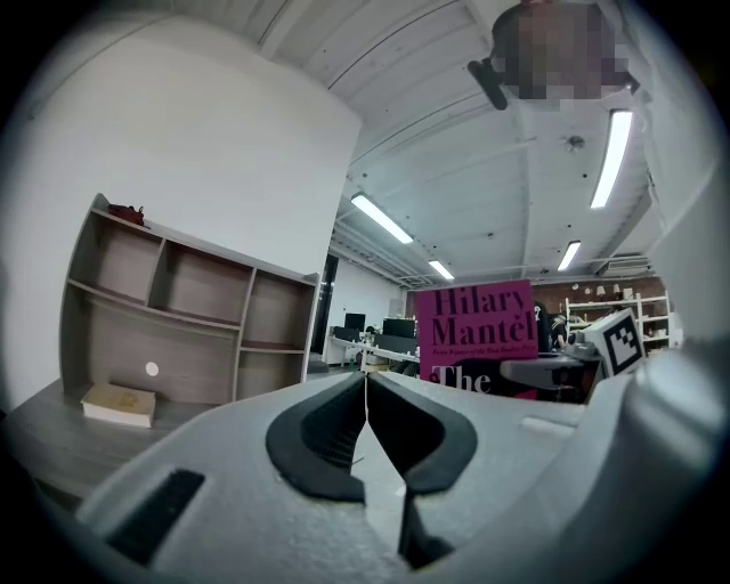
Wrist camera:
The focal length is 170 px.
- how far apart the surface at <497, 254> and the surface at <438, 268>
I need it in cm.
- 139.6 centimeters
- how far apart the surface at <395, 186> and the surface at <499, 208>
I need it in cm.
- 156.8 centimeters
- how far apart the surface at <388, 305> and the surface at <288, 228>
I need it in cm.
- 505.9 centimeters
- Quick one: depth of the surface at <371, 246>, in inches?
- 144.0 inches
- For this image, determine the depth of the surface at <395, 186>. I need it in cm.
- 208.5 centimeters
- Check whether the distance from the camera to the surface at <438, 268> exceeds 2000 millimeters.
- yes
